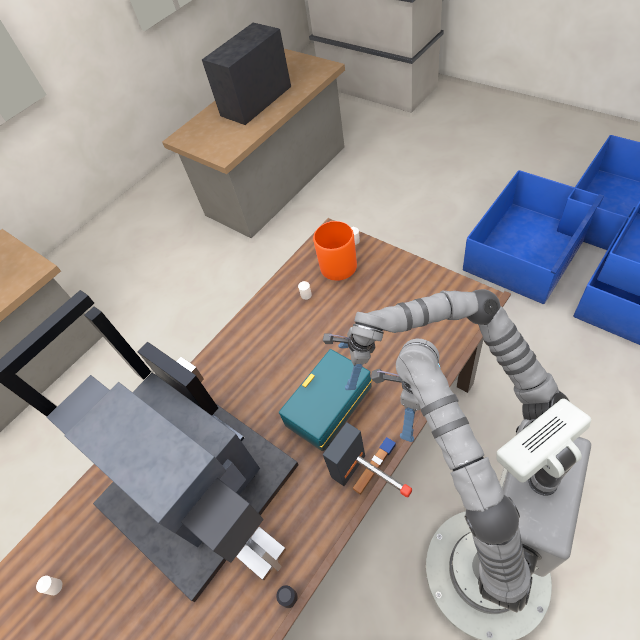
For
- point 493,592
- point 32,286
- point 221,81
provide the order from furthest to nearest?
point 221,81 → point 32,286 → point 493,592

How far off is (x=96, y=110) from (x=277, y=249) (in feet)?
5.703

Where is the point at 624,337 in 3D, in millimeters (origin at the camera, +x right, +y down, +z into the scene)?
(1729, 99, 2887)

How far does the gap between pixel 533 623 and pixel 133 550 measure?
65.74 inches

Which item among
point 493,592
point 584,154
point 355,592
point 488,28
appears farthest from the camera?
point 488,28

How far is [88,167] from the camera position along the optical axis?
13.006 feet

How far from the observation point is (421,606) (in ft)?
7.490

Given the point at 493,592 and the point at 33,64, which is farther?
the point at 33,64

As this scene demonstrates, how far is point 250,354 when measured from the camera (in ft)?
7.387

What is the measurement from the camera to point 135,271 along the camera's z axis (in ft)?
12.337

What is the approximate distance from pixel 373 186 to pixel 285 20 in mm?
2254

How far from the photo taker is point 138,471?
130.7 centimetres

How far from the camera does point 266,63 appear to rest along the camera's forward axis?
332.6 cm

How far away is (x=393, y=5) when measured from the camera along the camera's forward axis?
12.439 feet

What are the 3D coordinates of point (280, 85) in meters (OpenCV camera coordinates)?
(-0.273, -1.622, 3.518)

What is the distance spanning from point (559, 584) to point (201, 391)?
1.815 metres

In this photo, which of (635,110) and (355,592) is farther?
(635,110)

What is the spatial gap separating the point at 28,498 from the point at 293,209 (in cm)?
256.5

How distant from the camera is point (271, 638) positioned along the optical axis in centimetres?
161.7

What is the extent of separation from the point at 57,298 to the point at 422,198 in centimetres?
256.4

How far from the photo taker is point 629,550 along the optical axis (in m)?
2.295

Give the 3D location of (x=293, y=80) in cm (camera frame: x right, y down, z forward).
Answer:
(-19.1, -172.3, 365.7)
